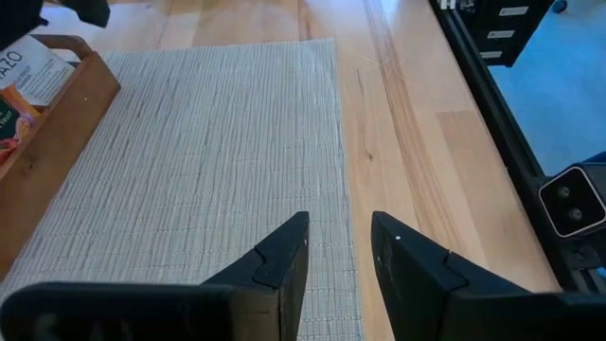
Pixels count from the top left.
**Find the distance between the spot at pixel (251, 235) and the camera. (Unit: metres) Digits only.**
0.251

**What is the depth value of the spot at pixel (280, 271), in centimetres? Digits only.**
6.7

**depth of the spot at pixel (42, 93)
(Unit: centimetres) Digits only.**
28.2

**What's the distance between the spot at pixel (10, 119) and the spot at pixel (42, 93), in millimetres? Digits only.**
38

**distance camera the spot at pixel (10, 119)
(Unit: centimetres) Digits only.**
25.7

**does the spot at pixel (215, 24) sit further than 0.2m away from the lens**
Yes.

